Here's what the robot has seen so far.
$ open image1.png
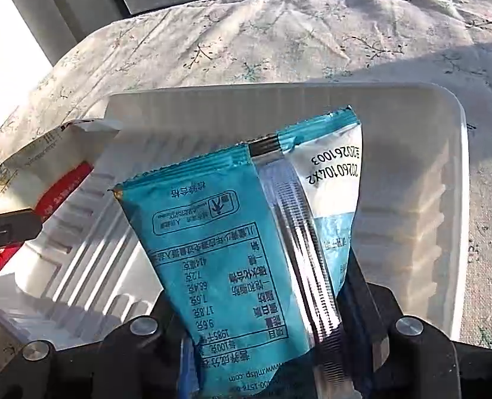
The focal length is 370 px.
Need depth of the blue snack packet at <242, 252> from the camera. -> 8.2 cm
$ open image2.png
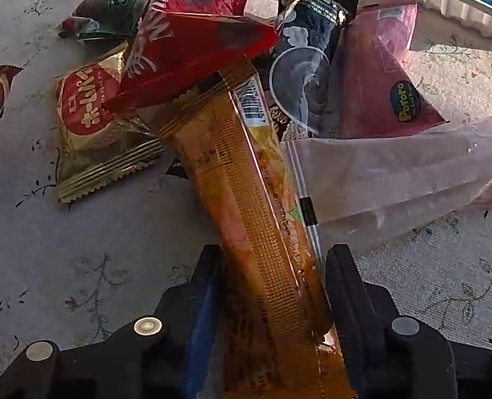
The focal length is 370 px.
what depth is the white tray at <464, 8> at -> 18.0 cm
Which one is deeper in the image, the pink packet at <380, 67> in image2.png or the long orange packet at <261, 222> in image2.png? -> The pink packet
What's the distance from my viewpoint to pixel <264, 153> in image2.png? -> 11.2 cm
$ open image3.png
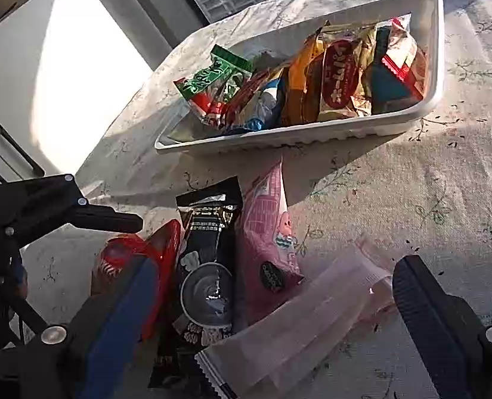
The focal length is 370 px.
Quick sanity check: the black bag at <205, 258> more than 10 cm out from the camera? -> Yes
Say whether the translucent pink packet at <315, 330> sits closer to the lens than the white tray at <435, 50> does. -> Yes
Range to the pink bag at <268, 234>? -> 21.6 cm
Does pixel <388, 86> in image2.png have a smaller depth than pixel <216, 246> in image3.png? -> Yes
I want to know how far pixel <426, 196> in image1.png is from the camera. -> 16.8 cm
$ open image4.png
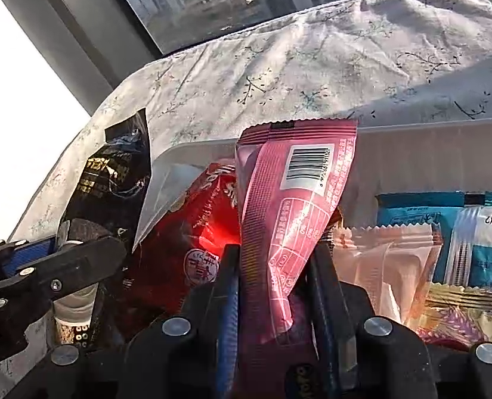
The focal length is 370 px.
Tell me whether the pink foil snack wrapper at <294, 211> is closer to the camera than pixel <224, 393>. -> No
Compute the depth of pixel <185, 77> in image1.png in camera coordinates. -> 31.7 cm
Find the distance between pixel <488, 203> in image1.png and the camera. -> 15.4 cm
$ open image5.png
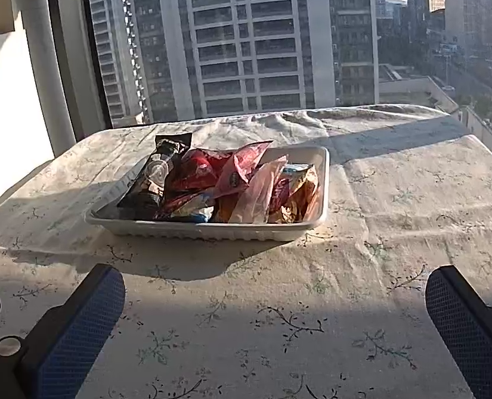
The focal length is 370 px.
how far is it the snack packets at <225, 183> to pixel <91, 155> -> 40.6 cm
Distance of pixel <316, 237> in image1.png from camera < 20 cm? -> Yes
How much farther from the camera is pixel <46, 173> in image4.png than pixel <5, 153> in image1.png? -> 17.4 cm
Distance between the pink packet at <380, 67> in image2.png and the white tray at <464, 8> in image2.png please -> 10.7 cm
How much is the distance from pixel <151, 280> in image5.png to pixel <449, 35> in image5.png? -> 76.0 cm
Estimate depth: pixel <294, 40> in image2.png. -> 15.2 cm
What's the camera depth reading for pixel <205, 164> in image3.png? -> 34.5 cm
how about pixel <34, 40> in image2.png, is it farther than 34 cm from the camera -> No
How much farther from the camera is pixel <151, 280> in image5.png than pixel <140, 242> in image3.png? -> 8.5 cm
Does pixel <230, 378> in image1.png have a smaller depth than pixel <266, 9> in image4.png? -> Yes
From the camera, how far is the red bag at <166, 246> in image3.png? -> 23.6 cm
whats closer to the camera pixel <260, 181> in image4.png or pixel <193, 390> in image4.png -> Pixel <193, 390> in image4.png
